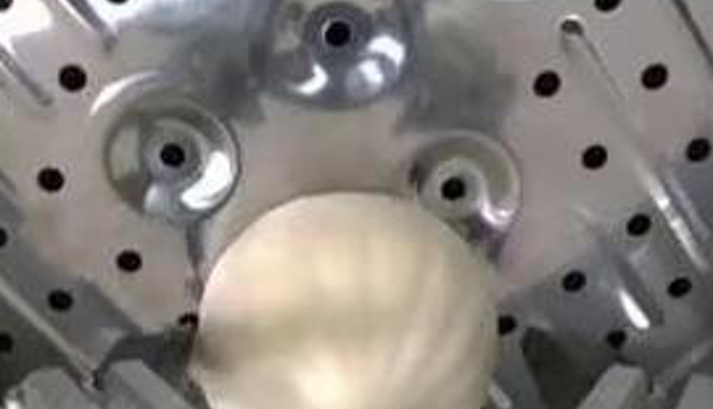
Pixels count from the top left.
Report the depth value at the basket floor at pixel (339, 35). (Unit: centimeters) Depth: 20.7 centimeters.
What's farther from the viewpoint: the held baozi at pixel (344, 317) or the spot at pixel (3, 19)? The more distant is the held baozi at pixel (344, 317).
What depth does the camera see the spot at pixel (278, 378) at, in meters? The camera is 0.232 meters from the spot at pixel (278, 378).
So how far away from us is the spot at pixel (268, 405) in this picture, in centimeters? Estimated at 23.3 centimeters.
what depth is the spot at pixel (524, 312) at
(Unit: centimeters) 24.5 centimeters.
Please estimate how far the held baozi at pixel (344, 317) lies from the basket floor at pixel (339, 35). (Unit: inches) Best guess: 2.9 inches.
